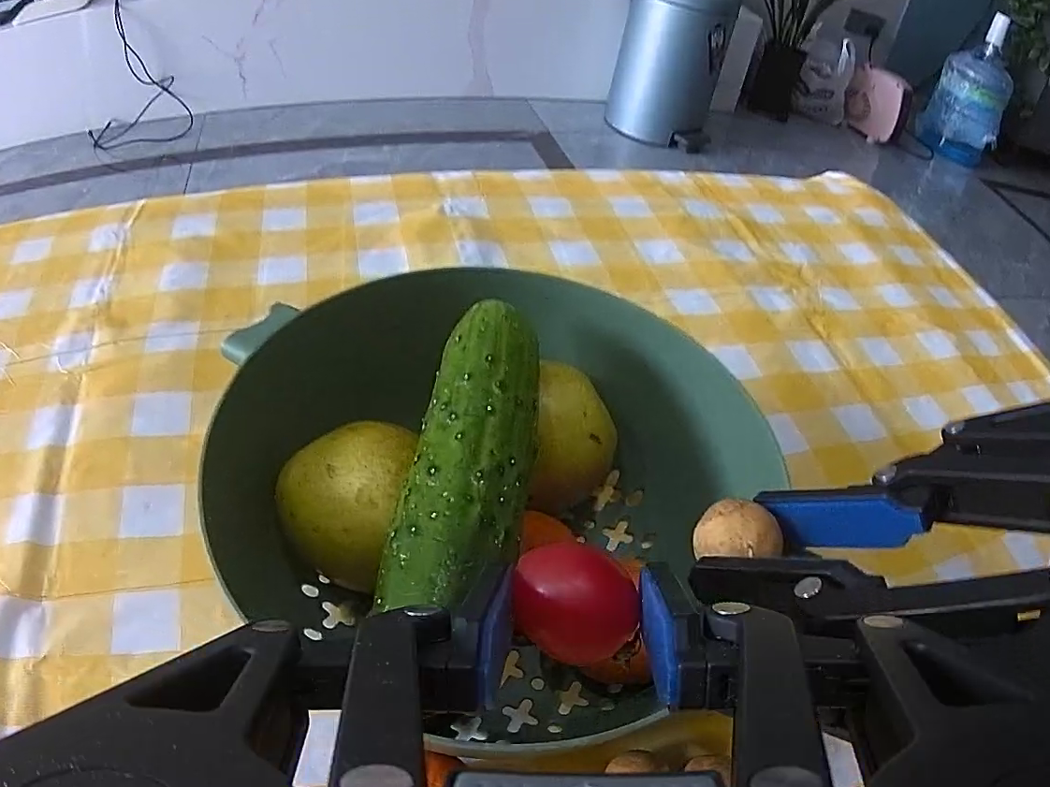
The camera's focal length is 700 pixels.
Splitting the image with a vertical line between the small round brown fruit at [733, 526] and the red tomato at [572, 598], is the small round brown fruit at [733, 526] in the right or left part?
right
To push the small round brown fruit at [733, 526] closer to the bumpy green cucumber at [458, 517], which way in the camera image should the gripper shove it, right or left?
left
